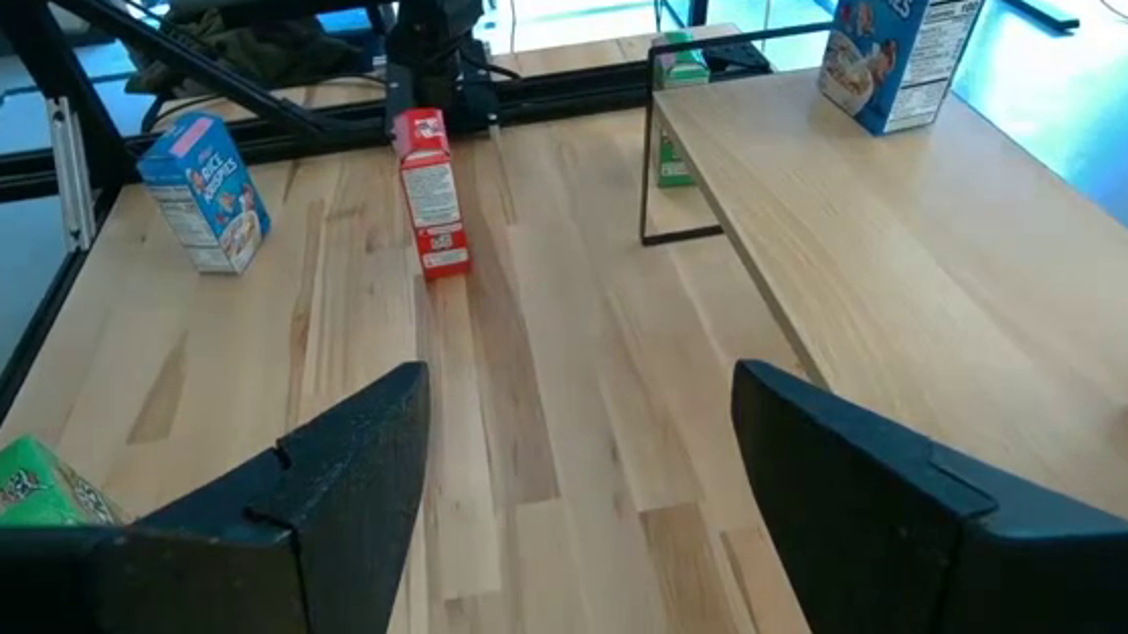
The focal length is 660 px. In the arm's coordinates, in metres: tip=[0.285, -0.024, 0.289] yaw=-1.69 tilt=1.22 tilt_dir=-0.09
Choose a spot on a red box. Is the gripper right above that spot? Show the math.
Red box: at (422, 148)
Spot straight below the gripper: below the image
Offset right in the image ≈ -0.104 m
Offset up in the image ≈ 0.366 m
Image right, in the arm's axes = (cos(yaw), sin(yaw)) = (cos(-1.69), sin(-1.69)) = (-0.119, -0.993)
Image up, in the arm's axes = (-sin(yaw), cos(yaw)) = (0.993, -0.119)
Move = offset right × image right + offset up × image up = -0.104 × (-0.119, -0.993) + 0.366 × (0.993, -0.119) = (0.376, 0.060) m
Goal = tip + move = (0.285, -0.024) + (0.376, 0.060) = (0.661, 0.036) m
Distance to move = √(0.376² + 0.060²) = 0.381 m
Lined up (within 0.02 m)? 0.381 ≥ 0.02, so no
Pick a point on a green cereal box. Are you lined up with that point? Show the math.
Green cereal box: at (21, 493)
Spot straight below the gripper: below the image
Offset right in the image ≈ -0.265 m
Offset up in the image ≈ 0.093 m
Image right, in the arm's axes = (cos(yaw), sin(yaw)) = (cos(-1.69), sin(-1.69)) = (-0.119, -0.993)
Image up, in the arm's axes = (-sin(yaw), cos(yaw)) = (0.993, -0.119)
Move = offset right × image right + offset up × image up = -0.265 × (-0.119, -0.993) + 0.093 × (0.993, -0.119) = (0.124, 0.252) m
Goal = tip + move = (0.285, -0.024) + (0.124, 0.252) = (0.409, 0.228) m
Distance to move = √(0.124² + 0.252²) = 0.281 m
Lined up (within 0.02 m)? 0.281 ≥ 0.02, so no
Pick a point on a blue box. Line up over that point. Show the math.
Blue box: at (912, 1)
Spot straight below the gripper: below the image
Offset right in the image ≈ 0.201 m
Offset up in the image ≈ 0.311 m
Image right, in the arm's axes = (cos(yaw), sin(yaw)) = (cos(-1.69), sin(-1.69)) = (-0.119, -0.993)
Image up, in the arm's axes = (-sin(yaw), cos(yaw)) = (0.993, -0.119)
Move = offset right × image right + offset up × image up = 0.201 × (-0.119, -0.993) + 0.311 × (0.993, -0.119) = (0.285, -0.237) m
Goal = tip + move = (0.285, -0.024) + (0.285, -0.237) = (0.570, -0.261) m
Distance to move = √(0.285² + (-0.237)²) = 0.371 m
Lined up to begin with (within 0.02 m)? 0.371 ≥ 0.02, so no
